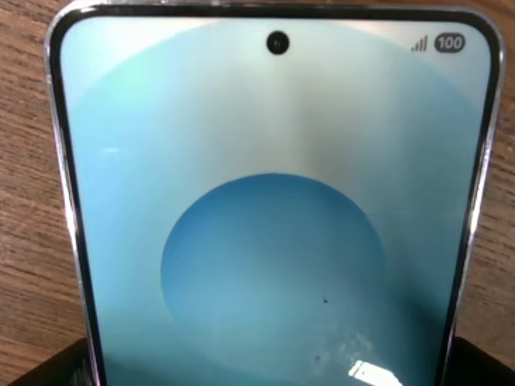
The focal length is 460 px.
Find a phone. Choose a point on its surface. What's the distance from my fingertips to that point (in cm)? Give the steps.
Where the fingertips would meet: at (272, 362), depth: about 9.5 cm
Phone: at (273, 127), depth: about 7.2 cm
Ahead = object depth - fingertip depth = 7.2 - 9.5 = -2.3 cm
Right of the fingertips: about 0.0 cm
Down from the fingertips: about -4.5 cm
Straight-line distance = sqrt(ahead^2 + right^2 + down^2) = sqrt((-2.3)^2 + 0.0^2 + (-4.5)^2) = 5.1 cm
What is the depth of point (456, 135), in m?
0.07
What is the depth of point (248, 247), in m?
0.08
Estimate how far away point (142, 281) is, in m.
0.08
